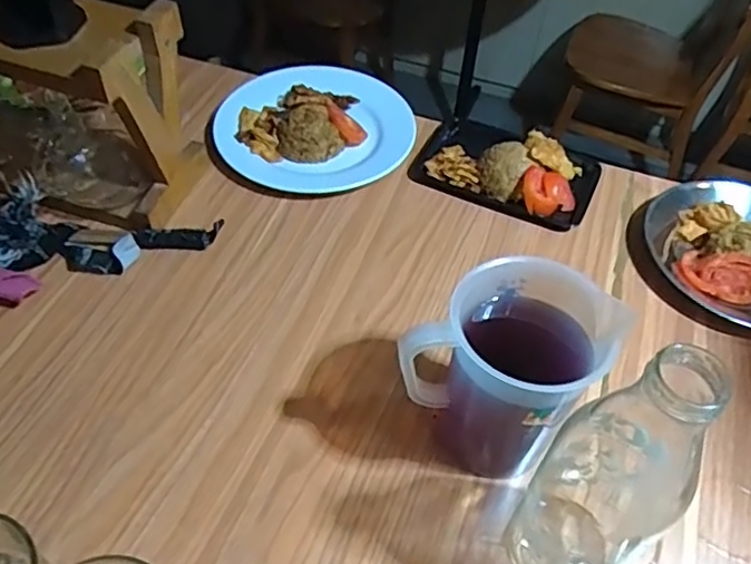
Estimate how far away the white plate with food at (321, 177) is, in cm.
83.1
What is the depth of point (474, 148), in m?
0.77
